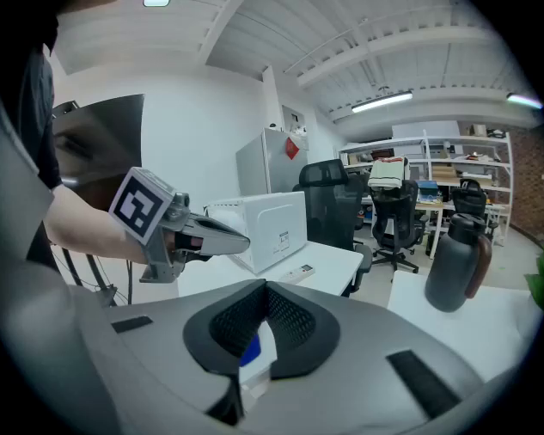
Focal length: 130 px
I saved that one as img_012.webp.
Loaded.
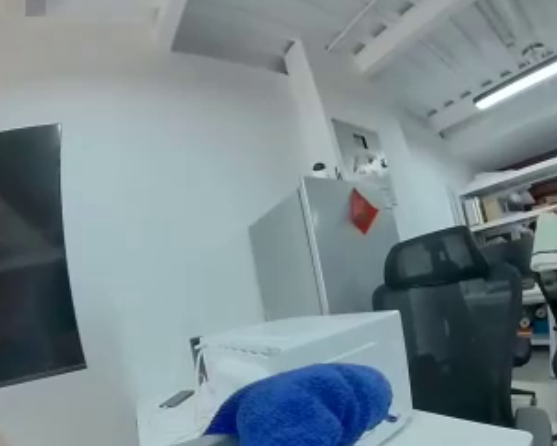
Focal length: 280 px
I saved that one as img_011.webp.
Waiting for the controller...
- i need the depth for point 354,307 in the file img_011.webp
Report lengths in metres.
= 0.99
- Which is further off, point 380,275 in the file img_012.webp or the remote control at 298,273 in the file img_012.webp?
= point 380,275 in the file img_012.webp
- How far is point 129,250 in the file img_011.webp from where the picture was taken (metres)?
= 1.19
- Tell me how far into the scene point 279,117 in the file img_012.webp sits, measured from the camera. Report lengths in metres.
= 1.34
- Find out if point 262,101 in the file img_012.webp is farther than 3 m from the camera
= nope
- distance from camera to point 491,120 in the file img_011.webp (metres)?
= 2.80
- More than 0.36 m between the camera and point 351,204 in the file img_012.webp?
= yep
